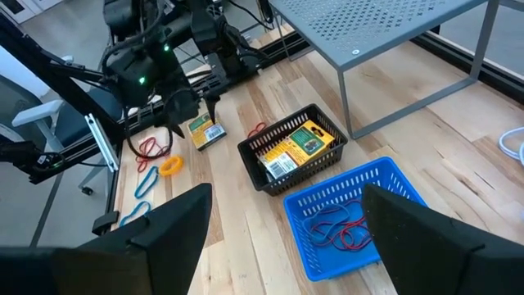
1. In the camera's frame, with x forward, y left, z up, what is the (x, y, z) position of the yellow packet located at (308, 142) in centimeters?
44.2, -7.6, 1.1
